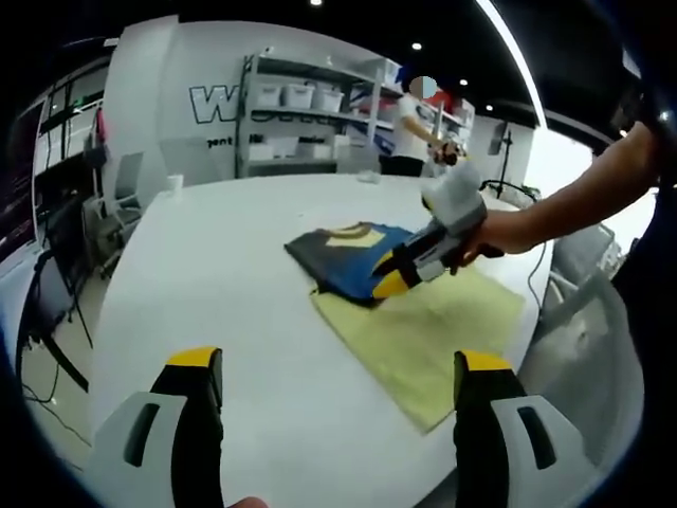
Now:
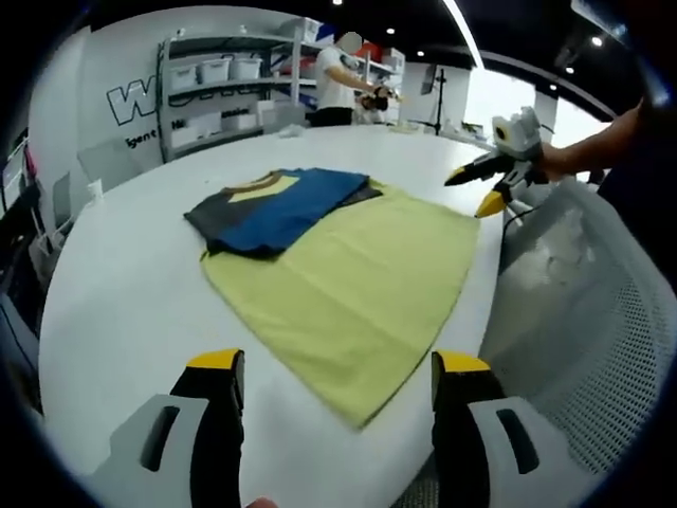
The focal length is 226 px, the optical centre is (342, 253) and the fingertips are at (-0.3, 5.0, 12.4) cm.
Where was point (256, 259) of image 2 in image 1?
[359, 305]
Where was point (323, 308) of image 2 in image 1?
[408, 351]
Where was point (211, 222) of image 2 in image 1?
[315, 262]
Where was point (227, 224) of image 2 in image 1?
[331, 267]
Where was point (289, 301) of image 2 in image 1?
[385, 342]
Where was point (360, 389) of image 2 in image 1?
[428, 408]
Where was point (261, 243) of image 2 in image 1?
[365, 293]
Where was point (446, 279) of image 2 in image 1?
[492, 341]
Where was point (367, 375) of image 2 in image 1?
[433, 399]
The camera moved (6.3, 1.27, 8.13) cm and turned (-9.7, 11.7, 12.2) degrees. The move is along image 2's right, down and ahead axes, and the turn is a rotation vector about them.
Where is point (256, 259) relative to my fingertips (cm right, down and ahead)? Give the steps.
Same point in image 1: (359, 305)
Lens distortion: too large to triangulate
Depth by eye: about 23.9 cm
Right of the camera: about -9.6 cm
Down from the camera: about 0.7 cm
From the fingertips = (right, down, depth) - fingertips = (-9.6, 0.7, 23.9) - (-0.3, 5.0, 12.4) = (-9.3, -4.3, 11.5) cm
Between the fingers? no
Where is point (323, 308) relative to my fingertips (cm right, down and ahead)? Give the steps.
Same point in image 1: (408, 351)
Lens distortion: too large to triangulate
Depth by eye: about 19.2 cm
Right of the camera: about -1.7 cm
Down from the camera: about 4.8 cm
From the fingertips = (right, down, depth) - fingertips = (-1.7, 4.8, 19.2) - (-0.3, 5.0, 12.4) = (-1.4, -0.2, 6.8) cm
Between the fingers? no
